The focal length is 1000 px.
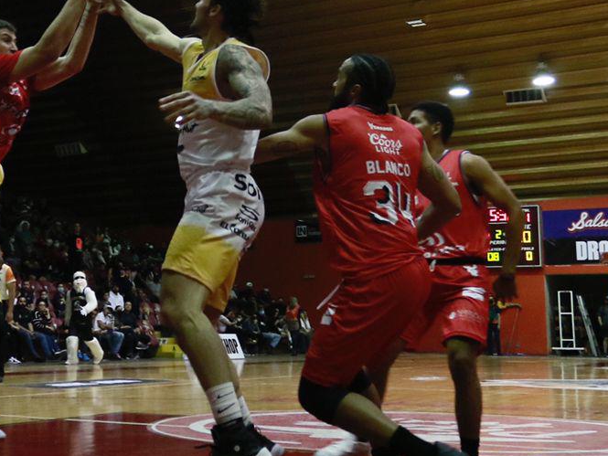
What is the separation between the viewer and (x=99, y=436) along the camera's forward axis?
6103mm

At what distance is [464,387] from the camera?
462 centimetres

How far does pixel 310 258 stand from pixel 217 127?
24.4 meters

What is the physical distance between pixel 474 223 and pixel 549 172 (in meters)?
20.5

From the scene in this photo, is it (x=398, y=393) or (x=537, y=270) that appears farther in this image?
(x=537, y=270)

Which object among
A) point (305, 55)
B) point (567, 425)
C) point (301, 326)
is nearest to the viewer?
point (567, 425)

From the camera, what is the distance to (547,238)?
85.2 feet

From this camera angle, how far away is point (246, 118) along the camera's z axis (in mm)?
3607

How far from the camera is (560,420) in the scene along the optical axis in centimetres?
799

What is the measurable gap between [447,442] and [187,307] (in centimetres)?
274

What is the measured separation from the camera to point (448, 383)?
13522mm

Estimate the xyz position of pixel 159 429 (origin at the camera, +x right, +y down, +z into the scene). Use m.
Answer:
(-0.95, 1.31, 6.58)

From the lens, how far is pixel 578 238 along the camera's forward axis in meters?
25.6

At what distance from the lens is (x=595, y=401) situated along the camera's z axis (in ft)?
33.8

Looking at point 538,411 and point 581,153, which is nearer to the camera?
point 538,411

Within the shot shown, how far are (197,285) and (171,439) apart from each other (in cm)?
237

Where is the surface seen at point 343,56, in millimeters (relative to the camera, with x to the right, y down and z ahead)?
(797, -3566, 20832)

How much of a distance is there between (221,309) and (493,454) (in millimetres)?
2148

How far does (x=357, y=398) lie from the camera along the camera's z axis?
142 inches

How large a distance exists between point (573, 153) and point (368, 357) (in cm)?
2133

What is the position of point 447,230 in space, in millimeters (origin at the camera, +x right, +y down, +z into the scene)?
(664, 6, 4888)

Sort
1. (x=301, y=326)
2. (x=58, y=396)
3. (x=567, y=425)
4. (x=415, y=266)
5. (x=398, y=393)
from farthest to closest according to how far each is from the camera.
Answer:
(x=301, y=326) > (x=398, y=393) > (x=58, y=396) > (x=567, y=425) > (x=415, y=266)

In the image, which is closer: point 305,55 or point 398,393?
point 398,393
